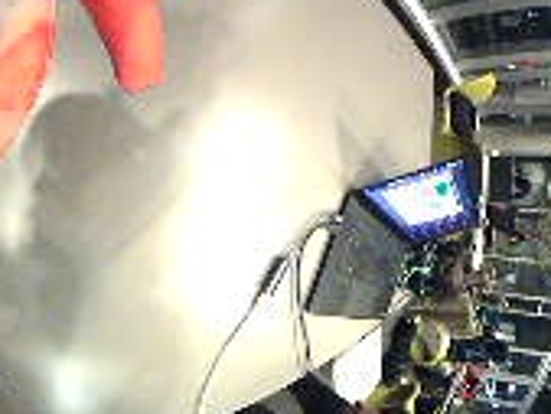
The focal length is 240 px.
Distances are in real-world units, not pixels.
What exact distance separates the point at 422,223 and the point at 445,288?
3.075 feet

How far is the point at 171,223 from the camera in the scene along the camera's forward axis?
28.8 cm

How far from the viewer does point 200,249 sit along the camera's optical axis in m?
0.32

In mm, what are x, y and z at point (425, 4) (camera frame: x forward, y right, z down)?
(1548, 1321, -1926)

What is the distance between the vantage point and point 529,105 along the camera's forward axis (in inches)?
87.95

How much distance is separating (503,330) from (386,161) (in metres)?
6.43

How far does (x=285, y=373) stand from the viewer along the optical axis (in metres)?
0.43

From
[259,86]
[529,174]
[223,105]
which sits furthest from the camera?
[529,174]

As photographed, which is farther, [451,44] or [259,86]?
[451,44]

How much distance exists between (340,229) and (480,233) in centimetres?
145.3

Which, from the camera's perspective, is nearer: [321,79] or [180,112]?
[180,112]

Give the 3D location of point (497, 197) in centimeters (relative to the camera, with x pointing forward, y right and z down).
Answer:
(127.0, 152.8, -2.6)

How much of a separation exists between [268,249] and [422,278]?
22.90 inches

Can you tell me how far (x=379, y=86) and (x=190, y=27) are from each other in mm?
456

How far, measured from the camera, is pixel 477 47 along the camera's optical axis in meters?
1.93

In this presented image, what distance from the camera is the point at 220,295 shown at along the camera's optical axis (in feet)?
1.11

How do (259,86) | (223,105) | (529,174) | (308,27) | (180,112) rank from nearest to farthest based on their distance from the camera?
(180,112), (223,105), (259,86), (308,27), (529,174)

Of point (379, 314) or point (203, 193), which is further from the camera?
point (379, 314)

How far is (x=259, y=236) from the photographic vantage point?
367 mm

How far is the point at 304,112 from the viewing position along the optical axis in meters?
0.39

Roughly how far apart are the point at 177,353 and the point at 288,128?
0.36m

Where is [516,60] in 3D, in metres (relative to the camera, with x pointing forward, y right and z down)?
(1.613, 2.723, -1.688)

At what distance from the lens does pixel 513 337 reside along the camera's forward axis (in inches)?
137.08
